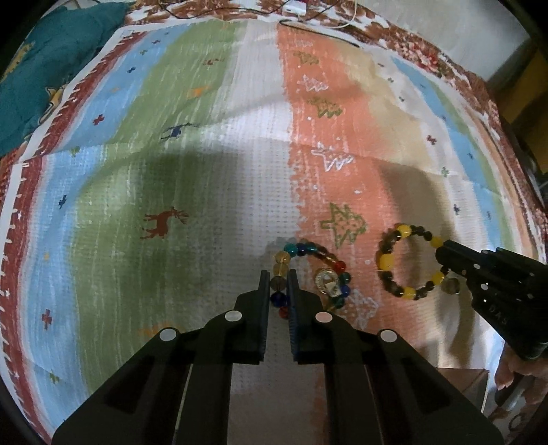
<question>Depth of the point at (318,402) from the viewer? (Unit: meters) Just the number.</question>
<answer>0.111</answer>
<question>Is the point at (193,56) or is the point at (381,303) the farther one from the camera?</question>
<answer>point at (193,56)</answer>
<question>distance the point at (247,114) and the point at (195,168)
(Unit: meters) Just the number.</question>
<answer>0.070</answer>
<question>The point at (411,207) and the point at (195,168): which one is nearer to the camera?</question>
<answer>point at (195,168)</answer>
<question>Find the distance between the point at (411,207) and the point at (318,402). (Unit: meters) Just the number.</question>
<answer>0.201</answer>
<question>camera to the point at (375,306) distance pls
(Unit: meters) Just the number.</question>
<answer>0.146</answer>
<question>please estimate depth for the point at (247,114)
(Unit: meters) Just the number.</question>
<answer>0.173</answer>
